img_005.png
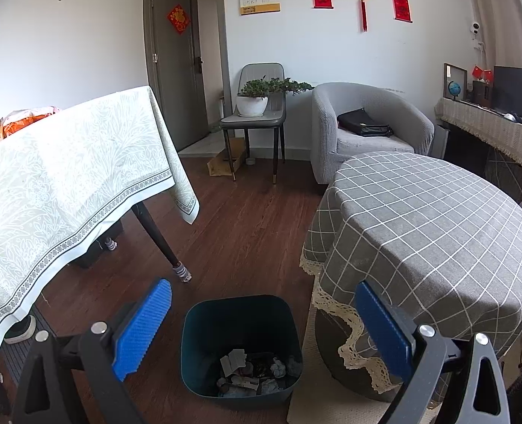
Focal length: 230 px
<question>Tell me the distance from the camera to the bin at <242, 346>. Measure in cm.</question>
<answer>58.2cm</answer>
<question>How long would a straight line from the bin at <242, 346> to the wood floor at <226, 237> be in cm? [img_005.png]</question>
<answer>60.4cm</answer>
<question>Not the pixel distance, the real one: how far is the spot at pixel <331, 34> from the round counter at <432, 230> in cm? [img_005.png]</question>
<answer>173.0cm</answer>
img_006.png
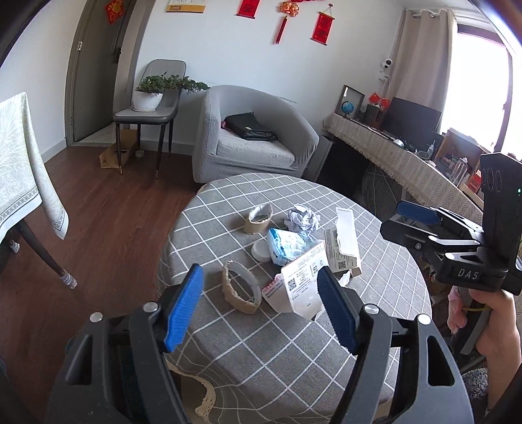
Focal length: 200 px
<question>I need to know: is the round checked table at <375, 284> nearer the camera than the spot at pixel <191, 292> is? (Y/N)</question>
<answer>N</answer>
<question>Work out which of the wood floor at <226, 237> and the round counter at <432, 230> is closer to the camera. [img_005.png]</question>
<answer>the round counter</answer>
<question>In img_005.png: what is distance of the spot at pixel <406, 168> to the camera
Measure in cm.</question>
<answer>43.6cm</answer>
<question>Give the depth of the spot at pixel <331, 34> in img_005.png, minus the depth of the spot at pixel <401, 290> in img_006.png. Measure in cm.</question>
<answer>102.2cm</answer>
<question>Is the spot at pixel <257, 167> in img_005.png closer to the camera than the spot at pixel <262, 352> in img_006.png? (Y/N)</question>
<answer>N</answer>
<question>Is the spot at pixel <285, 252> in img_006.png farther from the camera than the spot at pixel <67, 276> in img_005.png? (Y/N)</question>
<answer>N</answer>
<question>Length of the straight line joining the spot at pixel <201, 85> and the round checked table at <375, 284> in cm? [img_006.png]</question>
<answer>149.0cm</answer>
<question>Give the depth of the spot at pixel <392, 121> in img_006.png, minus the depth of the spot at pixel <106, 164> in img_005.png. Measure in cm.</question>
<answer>89.9cm</answer>
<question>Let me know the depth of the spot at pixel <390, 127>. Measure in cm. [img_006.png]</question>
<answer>135.4cm</answer>
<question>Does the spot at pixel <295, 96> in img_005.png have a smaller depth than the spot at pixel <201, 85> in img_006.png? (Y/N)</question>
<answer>N</answer>
